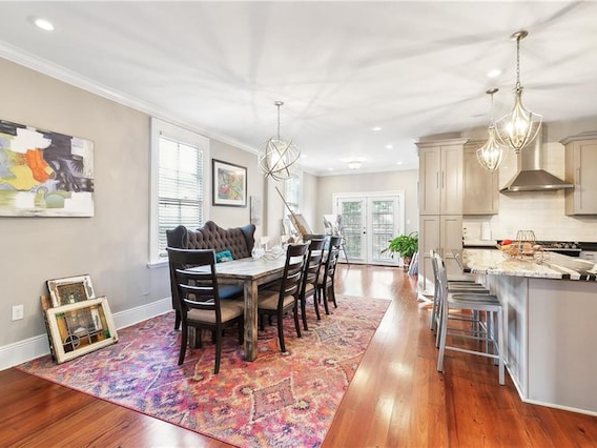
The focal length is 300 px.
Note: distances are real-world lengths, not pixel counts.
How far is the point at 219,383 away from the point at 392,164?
6864mm

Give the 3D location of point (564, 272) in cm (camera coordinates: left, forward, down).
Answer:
(-169, 194, 31)

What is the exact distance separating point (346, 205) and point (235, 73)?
634 cm

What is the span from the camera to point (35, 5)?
6.50 ft

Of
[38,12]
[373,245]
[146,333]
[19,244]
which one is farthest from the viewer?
[373,245]

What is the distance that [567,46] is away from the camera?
2.50 m

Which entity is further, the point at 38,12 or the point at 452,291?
the point at 452,291

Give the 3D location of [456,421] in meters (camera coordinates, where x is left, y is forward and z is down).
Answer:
(-0.97, 1.85, 1.20)

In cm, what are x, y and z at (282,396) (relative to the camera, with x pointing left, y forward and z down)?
(12, 209, 121)

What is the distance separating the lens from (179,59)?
265cm

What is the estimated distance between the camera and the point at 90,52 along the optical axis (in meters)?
2.53

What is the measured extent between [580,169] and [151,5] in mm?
5470

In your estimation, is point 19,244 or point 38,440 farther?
point 19,244

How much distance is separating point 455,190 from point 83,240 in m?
5.02

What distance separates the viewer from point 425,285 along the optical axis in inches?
192

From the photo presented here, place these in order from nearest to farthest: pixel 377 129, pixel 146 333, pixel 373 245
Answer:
pixel 146 333, pixel 377 129, pixel 373 245

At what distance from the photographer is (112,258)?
10.9 ft

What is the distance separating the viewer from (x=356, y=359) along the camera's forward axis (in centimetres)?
267

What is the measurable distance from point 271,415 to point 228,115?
11.7ft

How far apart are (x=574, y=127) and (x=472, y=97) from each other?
2.16 metres

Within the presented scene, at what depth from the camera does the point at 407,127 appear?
4677 millimetres

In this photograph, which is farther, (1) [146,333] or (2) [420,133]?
(2) [420,133]

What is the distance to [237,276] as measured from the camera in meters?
2.55
